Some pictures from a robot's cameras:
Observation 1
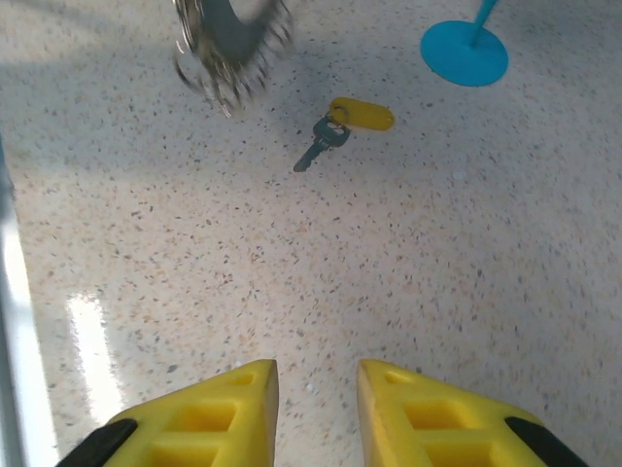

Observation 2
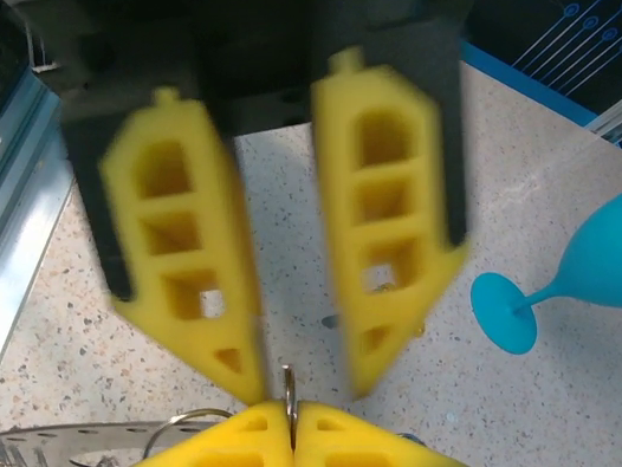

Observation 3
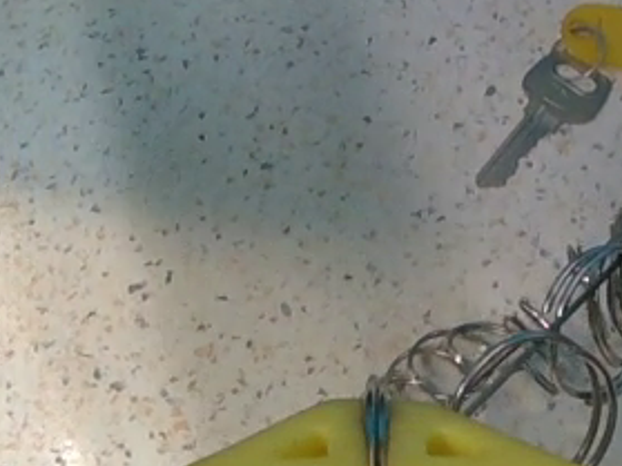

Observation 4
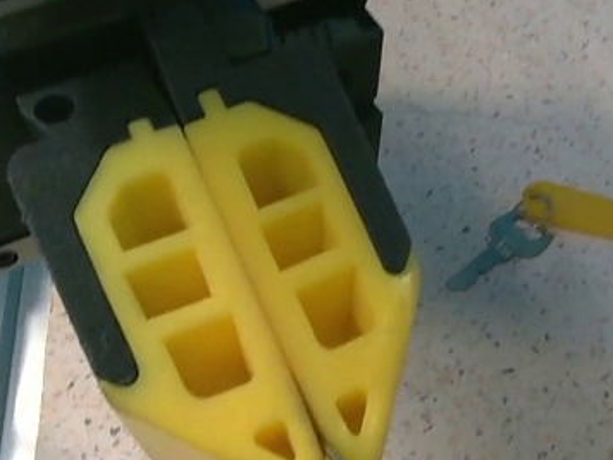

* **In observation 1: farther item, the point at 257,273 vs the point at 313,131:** The point at 313,131.
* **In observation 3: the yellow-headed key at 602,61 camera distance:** 26.3 cm.
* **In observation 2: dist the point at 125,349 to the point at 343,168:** 20.4 cm.
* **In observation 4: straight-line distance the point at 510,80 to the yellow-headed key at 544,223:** 10.5 cm.
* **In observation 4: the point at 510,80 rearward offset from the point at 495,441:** 13.4 cm.
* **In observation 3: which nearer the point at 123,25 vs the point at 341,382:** The point at 341,382.
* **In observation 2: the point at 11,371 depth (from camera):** 21.3 cm.
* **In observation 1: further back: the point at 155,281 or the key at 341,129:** The key at 341,129.
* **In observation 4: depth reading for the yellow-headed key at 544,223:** 29.7 cm.
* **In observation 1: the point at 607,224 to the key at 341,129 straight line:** 19.6 cm.
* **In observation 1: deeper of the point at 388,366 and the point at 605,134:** The point at 605,134.
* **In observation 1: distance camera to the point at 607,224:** 26.1 cm.
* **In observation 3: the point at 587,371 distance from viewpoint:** 23.0 cm.
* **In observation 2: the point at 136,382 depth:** 23.8 cm.
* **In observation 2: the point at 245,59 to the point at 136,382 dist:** 19.5 cm.
